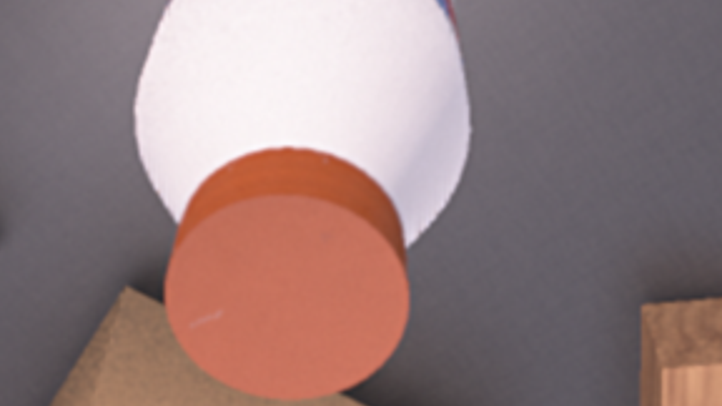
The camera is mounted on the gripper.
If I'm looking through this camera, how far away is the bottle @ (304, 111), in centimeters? about 17.5 centimeters
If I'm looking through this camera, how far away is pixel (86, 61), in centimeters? about 31.9 centimeters
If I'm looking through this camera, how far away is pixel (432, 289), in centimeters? about 34.9 centimeters
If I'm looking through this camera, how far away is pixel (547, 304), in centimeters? about 35.2 centimeters
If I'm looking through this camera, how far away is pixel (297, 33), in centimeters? about 18.5 centimeters
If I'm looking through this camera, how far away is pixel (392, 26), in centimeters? about 19.1 centimeters
